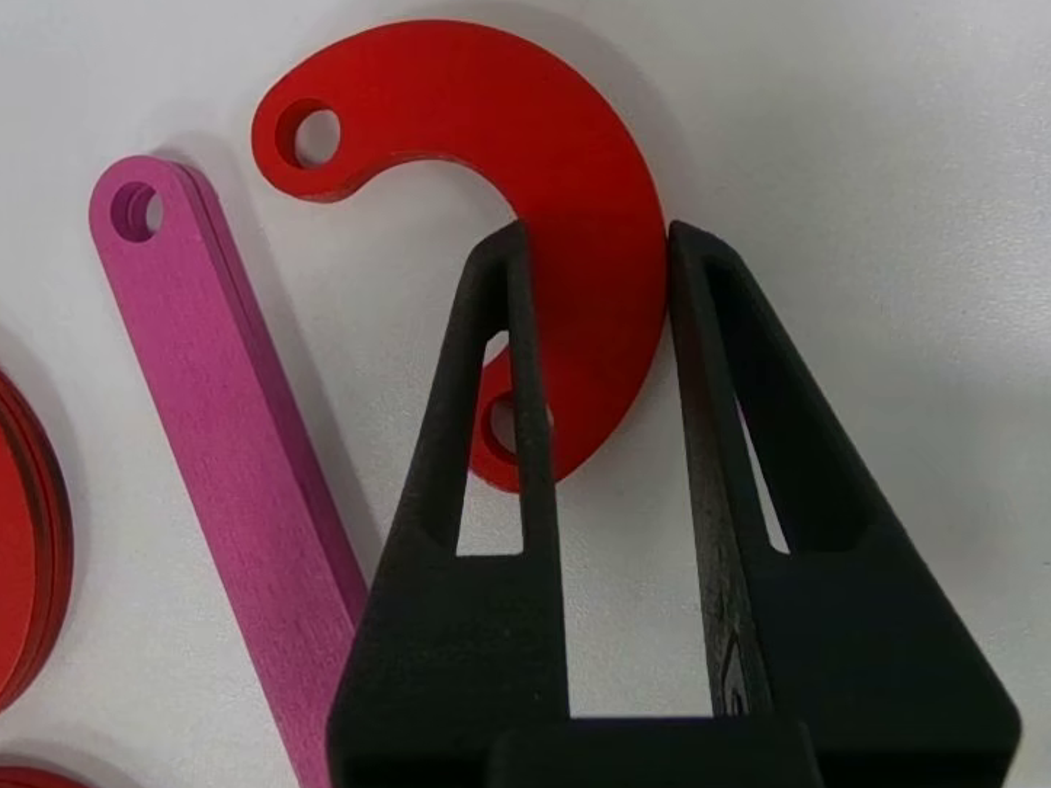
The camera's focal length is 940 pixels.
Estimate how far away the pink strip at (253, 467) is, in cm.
13.3
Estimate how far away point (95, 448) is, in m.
0.14
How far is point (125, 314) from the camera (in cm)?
13.3
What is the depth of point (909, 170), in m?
0.11
